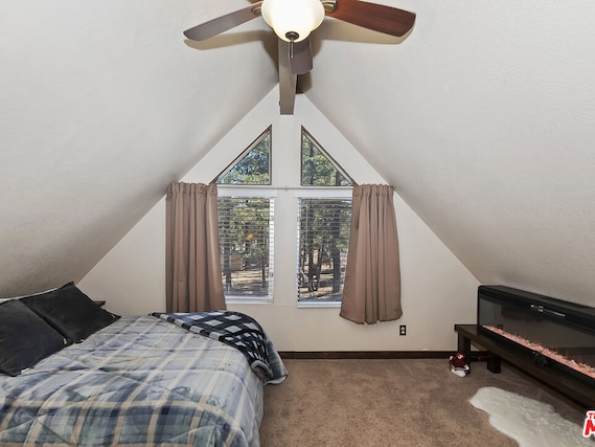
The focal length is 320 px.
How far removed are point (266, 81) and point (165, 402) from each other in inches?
111

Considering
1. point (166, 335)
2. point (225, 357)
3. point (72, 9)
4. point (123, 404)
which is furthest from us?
point (166, 335)

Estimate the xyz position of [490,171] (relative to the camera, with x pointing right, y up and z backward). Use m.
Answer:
(1.15, 0.31, -1.88)

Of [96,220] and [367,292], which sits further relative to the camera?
[367,292]

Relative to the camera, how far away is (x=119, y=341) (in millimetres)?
2274

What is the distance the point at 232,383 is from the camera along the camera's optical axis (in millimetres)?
1753

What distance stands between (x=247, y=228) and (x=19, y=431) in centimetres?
237

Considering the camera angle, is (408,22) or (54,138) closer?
(408,22)

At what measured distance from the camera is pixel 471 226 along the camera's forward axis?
2641 mm

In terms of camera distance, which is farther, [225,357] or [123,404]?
[225,357]

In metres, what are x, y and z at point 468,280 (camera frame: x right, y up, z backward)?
(1.90, -0.63, -3.52)

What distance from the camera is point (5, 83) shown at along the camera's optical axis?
120 cm

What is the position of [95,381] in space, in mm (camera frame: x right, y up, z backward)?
(-1068, -836, -1692)

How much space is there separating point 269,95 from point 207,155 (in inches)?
37.3

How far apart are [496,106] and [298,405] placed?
2.43 meters

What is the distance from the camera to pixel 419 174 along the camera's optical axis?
2.70 m

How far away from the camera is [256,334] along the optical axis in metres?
2.60

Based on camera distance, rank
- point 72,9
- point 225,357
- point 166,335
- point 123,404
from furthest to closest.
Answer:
point 166,335, point 225,357, point 123,404, point 72,9

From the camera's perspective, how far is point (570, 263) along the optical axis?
79.5 inches

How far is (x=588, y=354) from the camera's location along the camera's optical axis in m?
2.10

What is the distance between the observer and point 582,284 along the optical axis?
6.87 ft

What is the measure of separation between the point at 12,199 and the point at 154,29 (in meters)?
1.19

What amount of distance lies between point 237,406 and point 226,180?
2433 mm
